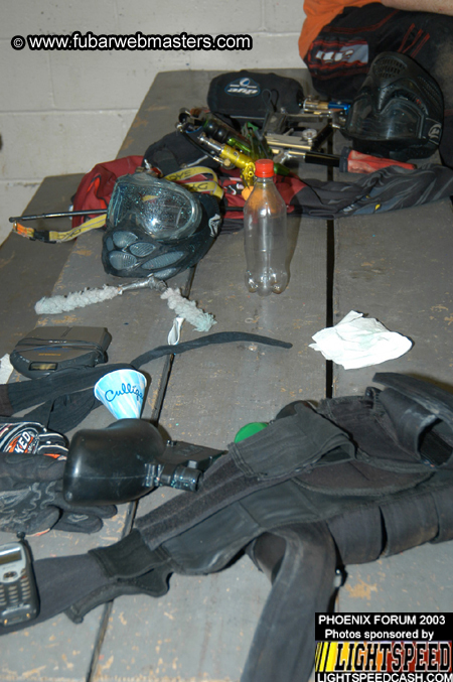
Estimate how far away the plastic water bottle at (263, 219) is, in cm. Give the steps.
Opposite edges: (263, 159), (267, 294)
Physical span ≈ 22.6 cm
Apparent span = √((267 − 263)² + (294 − 159)²) = 135 px
Focal length ≈ 1190 px
Distance = focal length × physical span ÷ apparent span = 1190 × 22.6 ÷ 135 = 199.2 cm
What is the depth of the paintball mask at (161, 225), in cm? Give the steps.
Opposite edges: (106, 225), (220, 225)
Physical span ≈ 20.6 cm
Apparent span = 220 − 106 = 114 px
Distance = focal length × physical span ÷ apparent span = 1190 × 20.6 ÷ 114 = 215.0 cm
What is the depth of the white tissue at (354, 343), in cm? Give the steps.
Opposite edges: (309, 345), (411, 342)
Physical span ≈ 15.8 cm
Apparent span = √((411 − 309)² + (345 − 342)²) = 102 px
Distance = focal length × physical span ÷ apparent span = 1190 × 15.8 ÷ 102 = 184.3 cm
